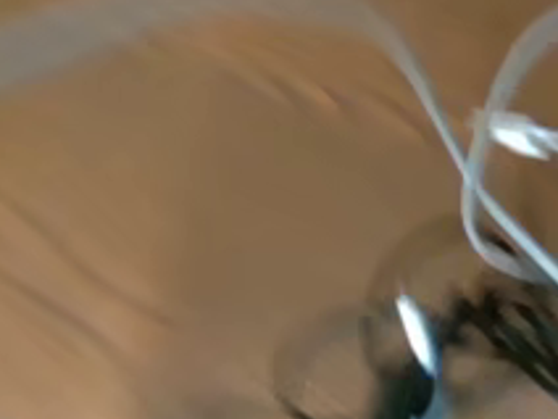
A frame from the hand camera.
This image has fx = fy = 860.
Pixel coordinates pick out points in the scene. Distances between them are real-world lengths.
Q1. distance the point at (456, 293) and the point at (540, 135)
A1. about 9.3cm

Q2. distance camera the point at (67, 370)
A2. about 73.9cm

Q3. Between the point at (219, 67) and the point at (67, 370), what's the distance?
A3. about 29.6cm

